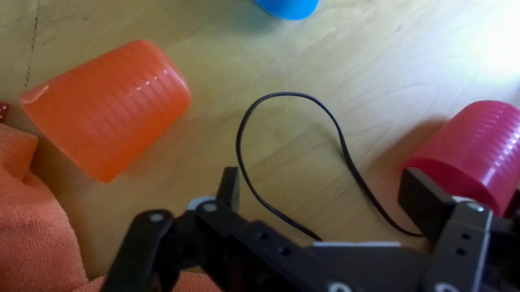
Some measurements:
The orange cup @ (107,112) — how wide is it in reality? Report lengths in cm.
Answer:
8.6 cm
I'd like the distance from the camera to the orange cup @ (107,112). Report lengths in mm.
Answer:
179 mm
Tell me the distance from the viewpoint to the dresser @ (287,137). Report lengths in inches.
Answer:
10.3 in
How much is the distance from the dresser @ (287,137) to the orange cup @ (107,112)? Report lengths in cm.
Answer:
14.2 cm
